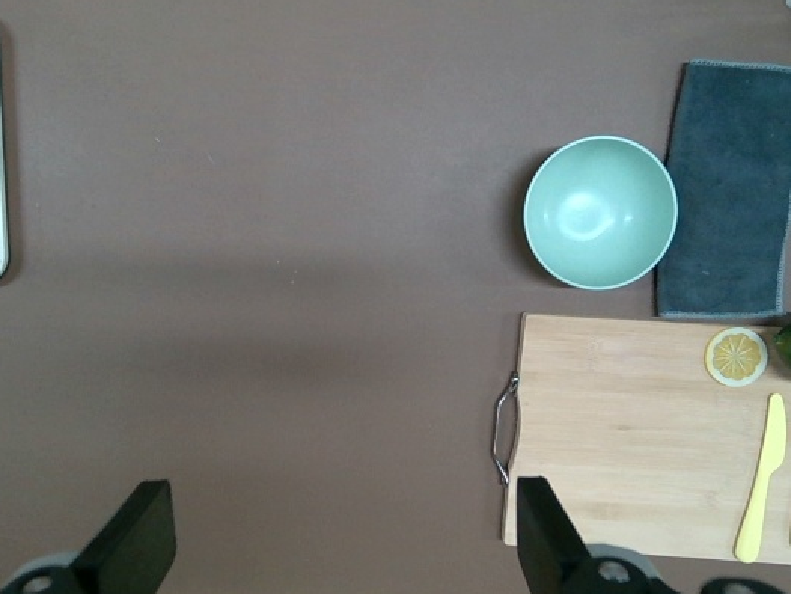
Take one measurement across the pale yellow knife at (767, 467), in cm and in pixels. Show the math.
True size ≈ 16.5 cm
Endpoints: (745, 561), (783, 401)
Size in the image = √((783 - 745)² + (561 - 401)²) = 164 px
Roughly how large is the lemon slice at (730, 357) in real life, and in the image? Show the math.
True size ≈ 5.9 cm
Endpoints: (705, 357), (767, 357)
Size in the image = 767 - 705 = 62 px
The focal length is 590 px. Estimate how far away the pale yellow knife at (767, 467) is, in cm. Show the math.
Distance = focal length · true size / size in the image = 590 · 16.5 / 164 = 59.4 cm
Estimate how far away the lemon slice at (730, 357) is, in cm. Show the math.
Distance = focal length · true size / size in the image = 590 · 5.9 / 62 = 56.1 cm
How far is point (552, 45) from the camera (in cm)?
53.7
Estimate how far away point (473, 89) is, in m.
0.542
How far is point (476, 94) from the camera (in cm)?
54.3
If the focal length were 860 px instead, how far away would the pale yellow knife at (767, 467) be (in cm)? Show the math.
Distance = focal length · true size / size in the image = 860 · 16.5 / 164 = 86.5 cm
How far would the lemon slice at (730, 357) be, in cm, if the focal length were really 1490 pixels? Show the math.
Distance = focal length · true size / size in the image = 1490 · 5.9 / 62 = 141.8 cm
